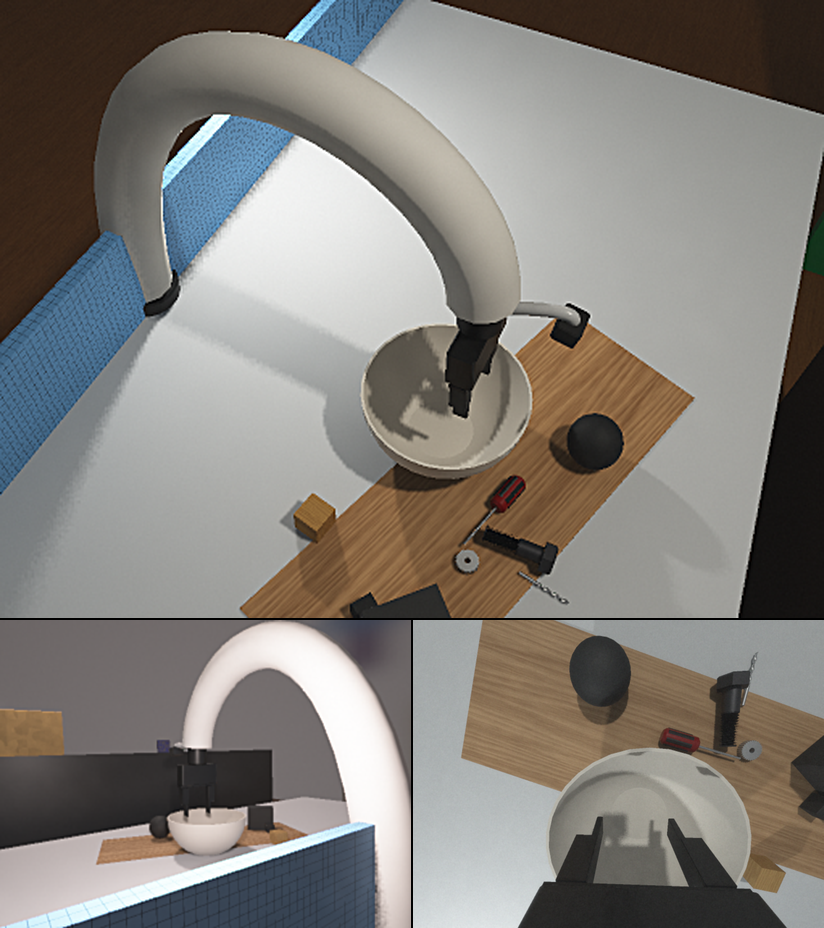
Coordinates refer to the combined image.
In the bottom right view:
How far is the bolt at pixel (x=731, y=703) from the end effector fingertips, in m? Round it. Approx. 0.18 metres
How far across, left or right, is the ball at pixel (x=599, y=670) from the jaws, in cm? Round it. 3 centimetres to the left
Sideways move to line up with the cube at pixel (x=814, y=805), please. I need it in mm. 240 millimetres to the right
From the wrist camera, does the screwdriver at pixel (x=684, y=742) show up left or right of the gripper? Right
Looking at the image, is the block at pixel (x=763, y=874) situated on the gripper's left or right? Right
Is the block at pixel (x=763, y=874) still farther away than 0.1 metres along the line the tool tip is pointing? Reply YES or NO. NO
